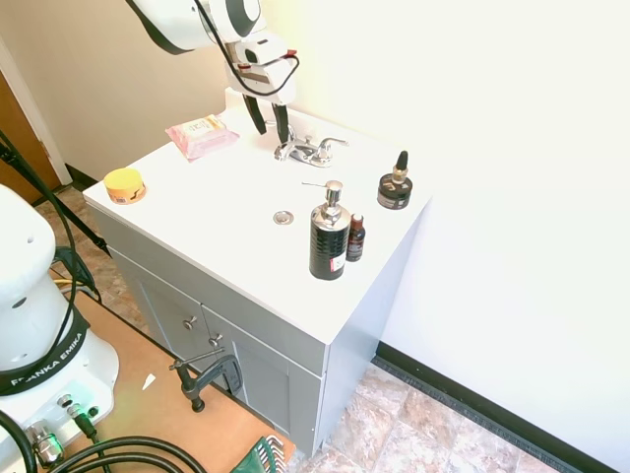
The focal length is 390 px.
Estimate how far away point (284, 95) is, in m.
0.731
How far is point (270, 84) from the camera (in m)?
0.734
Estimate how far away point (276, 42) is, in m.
0.704
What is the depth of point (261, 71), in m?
0.732
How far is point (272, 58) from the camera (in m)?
0.699
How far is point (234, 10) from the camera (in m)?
0.595
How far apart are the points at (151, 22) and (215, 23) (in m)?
0.101
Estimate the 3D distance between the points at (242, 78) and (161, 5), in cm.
22.0
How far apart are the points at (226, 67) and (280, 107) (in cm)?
16.0
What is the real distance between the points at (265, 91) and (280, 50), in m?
0.085
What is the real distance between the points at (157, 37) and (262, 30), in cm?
19.0
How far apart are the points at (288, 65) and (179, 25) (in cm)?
19.8
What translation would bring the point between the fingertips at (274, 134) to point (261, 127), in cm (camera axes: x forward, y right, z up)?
1.8, -3.1, 2.0
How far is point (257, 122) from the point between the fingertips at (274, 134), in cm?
4.8
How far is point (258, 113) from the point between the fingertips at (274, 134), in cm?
5.8
